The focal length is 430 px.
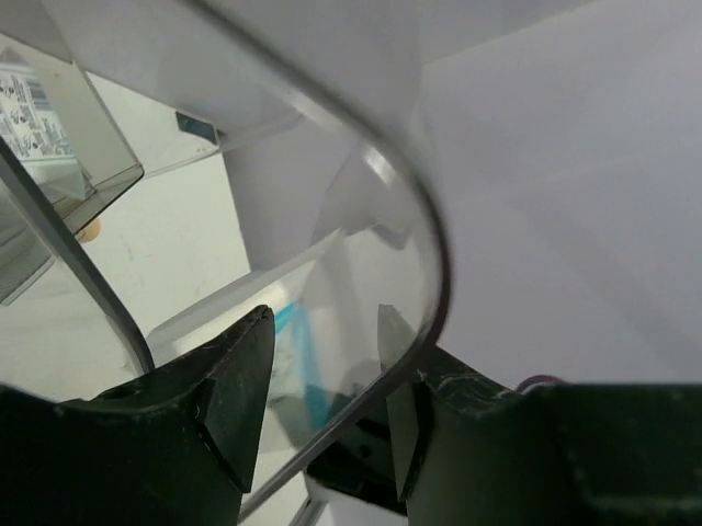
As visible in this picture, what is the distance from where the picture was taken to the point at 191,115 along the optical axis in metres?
0.707

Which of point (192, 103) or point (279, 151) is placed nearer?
point (192, 103)

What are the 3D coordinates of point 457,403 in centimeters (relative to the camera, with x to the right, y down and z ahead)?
(1.8, 2.1, 6.7)

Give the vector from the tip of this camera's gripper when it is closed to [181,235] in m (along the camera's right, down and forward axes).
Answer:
(-0.226, -0.063, 0.466)

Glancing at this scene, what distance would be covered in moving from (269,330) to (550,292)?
0.647 metres

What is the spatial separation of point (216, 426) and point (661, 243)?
74.0cm

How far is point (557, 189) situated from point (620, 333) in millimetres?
243

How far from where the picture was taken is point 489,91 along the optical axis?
0.688 m

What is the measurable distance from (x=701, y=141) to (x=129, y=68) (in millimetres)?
783

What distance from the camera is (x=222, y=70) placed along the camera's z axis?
59.2cm

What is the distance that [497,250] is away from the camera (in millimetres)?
705

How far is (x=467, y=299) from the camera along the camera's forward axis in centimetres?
72.7

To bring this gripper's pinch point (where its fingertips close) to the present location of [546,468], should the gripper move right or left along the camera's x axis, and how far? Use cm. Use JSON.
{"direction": "right", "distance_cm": 2.3}

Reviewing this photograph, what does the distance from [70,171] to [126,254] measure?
0.773ft

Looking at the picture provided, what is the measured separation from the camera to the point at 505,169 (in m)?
0.691

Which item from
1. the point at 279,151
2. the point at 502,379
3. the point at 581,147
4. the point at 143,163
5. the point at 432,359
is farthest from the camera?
the point at 279,151

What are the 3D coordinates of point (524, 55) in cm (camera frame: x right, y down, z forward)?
(28.5, -33.2, 66.8)

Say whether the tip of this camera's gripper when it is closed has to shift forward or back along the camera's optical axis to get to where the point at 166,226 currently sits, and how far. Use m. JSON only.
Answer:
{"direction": "forward", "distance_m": 0.439}

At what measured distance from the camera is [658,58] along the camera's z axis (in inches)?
24.22

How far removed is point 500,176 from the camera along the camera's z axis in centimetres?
69.4

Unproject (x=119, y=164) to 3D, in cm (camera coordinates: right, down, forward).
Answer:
(-17.3, -7.9, 33.0)

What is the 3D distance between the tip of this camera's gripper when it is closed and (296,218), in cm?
67.4

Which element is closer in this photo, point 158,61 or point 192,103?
point 158,61

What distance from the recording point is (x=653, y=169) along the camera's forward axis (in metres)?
0.627

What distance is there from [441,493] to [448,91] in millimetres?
736

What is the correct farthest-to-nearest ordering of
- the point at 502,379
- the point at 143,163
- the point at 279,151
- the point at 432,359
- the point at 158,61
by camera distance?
the point at 279,151
the point at 502,379
the point at 143,163
the point at 158,61
the point at 432,359

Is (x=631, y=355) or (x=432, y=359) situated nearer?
(x=432, y=359)
